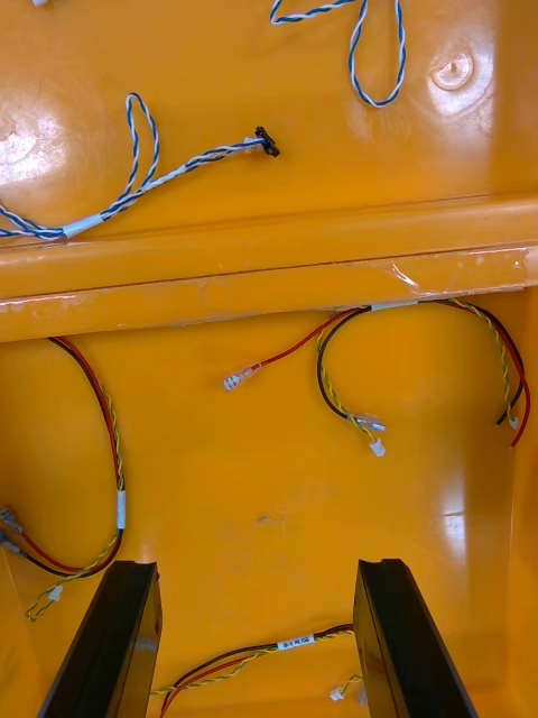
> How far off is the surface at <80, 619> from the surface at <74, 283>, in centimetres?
I get 23 cm.
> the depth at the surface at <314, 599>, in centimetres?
It's about 27 cm away.
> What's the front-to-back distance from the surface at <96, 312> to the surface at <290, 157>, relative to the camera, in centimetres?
By about 5 cm.
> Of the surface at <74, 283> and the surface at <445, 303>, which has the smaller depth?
The surface at <74, 283> is nearer the lens.
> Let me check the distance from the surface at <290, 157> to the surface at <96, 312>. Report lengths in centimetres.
Approximately 12 cm.
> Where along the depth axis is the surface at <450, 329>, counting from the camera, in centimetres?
About 23 cm from the camera.
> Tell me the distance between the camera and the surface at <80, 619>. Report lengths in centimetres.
Somewhere near 27 cm.
